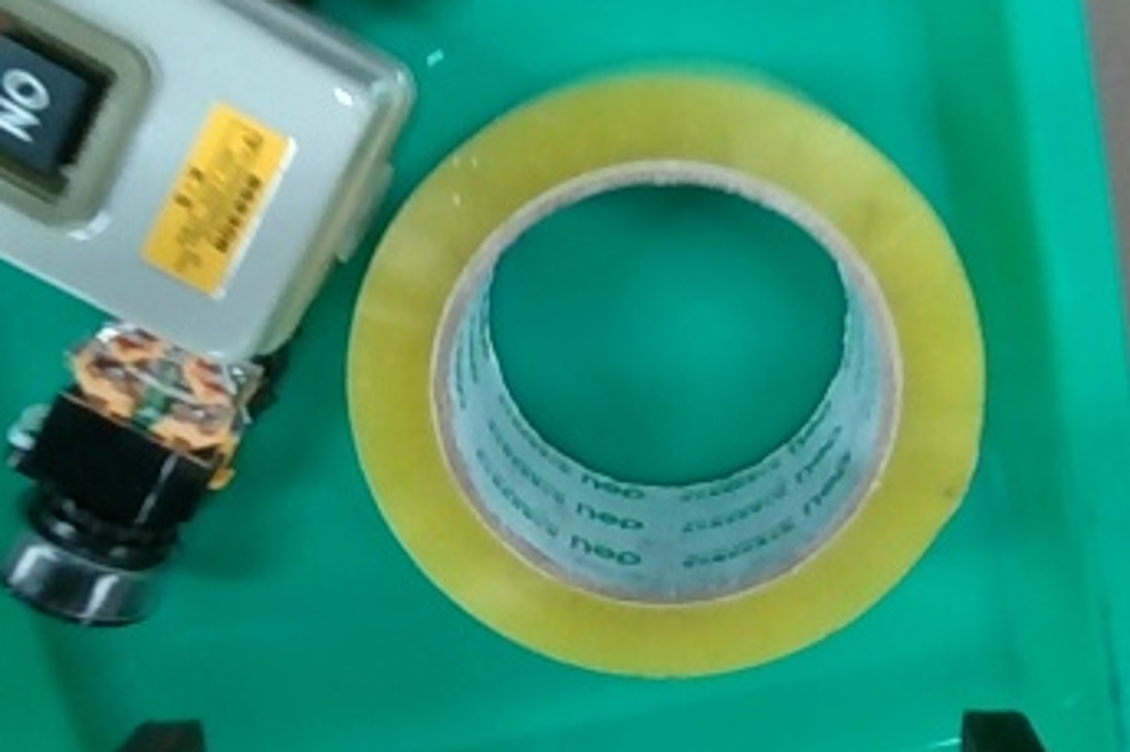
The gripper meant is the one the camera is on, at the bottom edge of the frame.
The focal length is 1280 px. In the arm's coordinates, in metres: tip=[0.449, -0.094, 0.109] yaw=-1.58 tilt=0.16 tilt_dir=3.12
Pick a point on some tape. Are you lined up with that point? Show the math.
Tape: pixel (619, 576)
Spot straight below the gripper: (624, 413)
Offset right in the picture ≈ 0.000 m
Offset up in the picture ≈ -0.018 m
Picture right, in the arm's axes = (cos(yaw), sin(yaw)) = (cos(-1.58), sin(-1.58)) = (-0.009, -1.000)
Picture up, in the arm's axes = (-sin(yaw), cos(yaw)) = (1.000, -0.009)
Move = offset right × picture right + offset up × picture up = 0.000 × (-0.009, -1.000) + (-0.018) × (1.000, -0.009) = (-0.018, 0.000) m
New position = tip + move = (0.449, -0.094) + (-0.018, 0.000) = (0.431, -0.094) m
Length of the move = √((-0.018)² + 0.000²) = 0.018 m
Lined up (within 0.02 m)? 0.018 < 0.02, so yes
